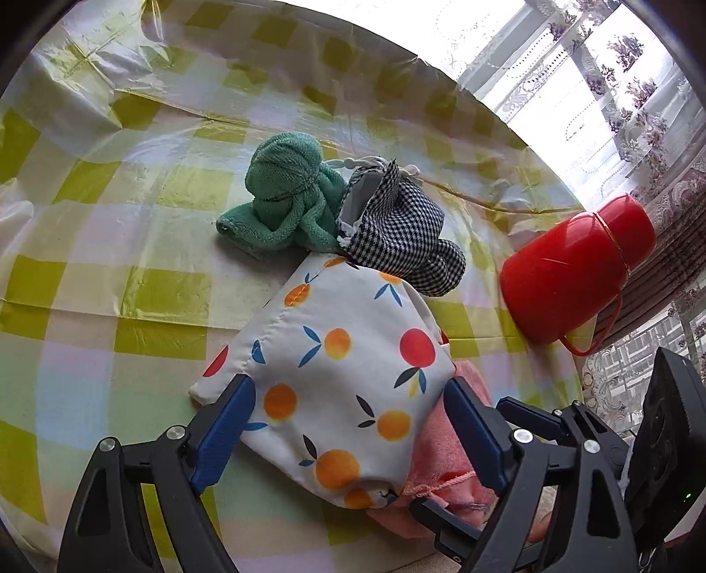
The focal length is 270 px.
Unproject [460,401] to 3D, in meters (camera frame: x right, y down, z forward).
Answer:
(0.044, 0.038, 0.095)

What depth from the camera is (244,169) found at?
0.213 metres

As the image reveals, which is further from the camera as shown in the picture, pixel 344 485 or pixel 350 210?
pixel 350 210

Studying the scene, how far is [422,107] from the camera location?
38.2cm

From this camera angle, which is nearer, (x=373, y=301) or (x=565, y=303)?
(x=373, y=301)

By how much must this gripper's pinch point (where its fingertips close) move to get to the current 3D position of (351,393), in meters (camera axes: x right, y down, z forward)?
(0.002, 0.002, -0.022)

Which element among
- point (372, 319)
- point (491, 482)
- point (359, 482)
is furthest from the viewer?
point (372, 319)

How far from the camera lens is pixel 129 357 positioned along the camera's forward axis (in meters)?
0.109

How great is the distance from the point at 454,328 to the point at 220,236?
0.206 m

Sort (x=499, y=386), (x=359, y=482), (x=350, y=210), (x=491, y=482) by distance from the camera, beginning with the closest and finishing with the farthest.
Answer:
(x=491, y=482) < (x=359, y=482) < (x=350, y=210) < (x=499, y=386)

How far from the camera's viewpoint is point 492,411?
0.084m

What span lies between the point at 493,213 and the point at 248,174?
436 mm

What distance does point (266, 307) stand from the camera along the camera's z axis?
144 mm

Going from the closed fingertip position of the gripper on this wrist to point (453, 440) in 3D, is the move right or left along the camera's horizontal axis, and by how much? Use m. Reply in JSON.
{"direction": "right", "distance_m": 0.055}

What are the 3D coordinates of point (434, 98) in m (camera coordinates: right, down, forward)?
(0.158, -0.375, 0.373)

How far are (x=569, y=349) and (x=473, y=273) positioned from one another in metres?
0.170

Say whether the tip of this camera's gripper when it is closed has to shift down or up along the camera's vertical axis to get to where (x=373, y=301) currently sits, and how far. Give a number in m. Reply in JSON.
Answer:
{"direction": "up", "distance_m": 0.036}

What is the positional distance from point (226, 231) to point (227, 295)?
0.146ft

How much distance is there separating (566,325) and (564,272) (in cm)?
7.1

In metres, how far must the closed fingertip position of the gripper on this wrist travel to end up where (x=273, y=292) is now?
0.074

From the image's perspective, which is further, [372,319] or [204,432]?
[372,319]

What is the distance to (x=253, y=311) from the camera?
0.157 meters

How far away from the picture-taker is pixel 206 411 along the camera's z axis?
8.4cm

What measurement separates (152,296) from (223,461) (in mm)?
108

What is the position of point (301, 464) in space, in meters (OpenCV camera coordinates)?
(-0.021, 0.072, 0.105)

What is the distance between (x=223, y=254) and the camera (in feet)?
0.541

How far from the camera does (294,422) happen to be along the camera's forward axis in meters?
0.112
